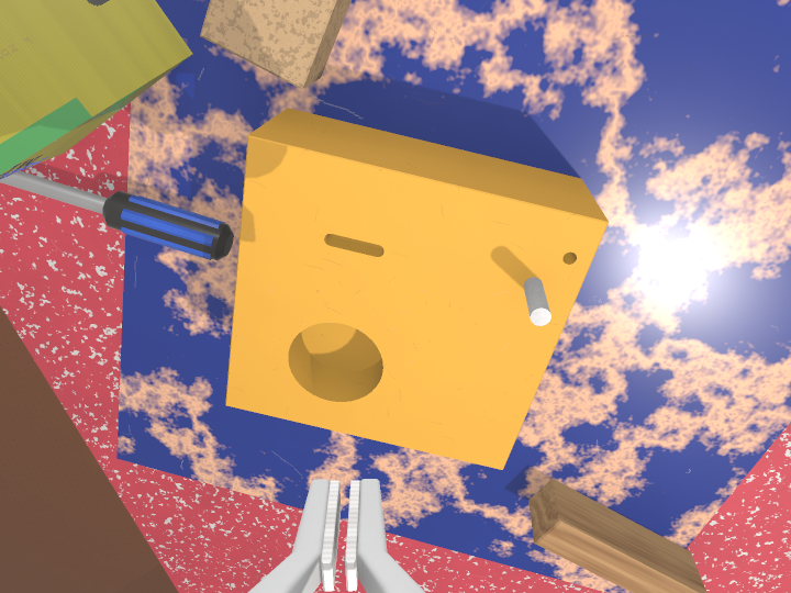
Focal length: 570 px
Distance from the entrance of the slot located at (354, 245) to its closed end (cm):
0.8
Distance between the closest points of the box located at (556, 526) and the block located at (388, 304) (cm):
6.2
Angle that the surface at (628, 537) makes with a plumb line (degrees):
0
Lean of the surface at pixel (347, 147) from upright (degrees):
0
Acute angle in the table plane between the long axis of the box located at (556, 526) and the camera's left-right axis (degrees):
30
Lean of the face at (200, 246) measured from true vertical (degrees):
82
